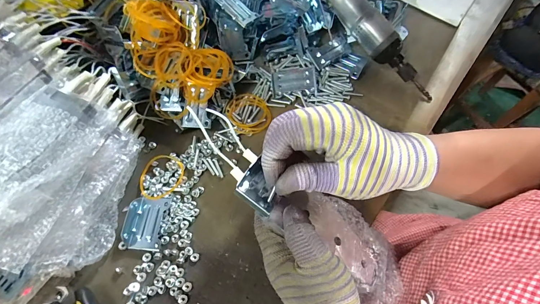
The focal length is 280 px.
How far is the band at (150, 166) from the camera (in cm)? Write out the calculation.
Edge pixels: (139, 177), (183, 177)
Physical size ≈ 5.3 cm
Size in the image = 183 - 139 = 44 px
Distance = focal length · physical size / size in the image = 280 · 5.3 / 44 = 33.7 cm
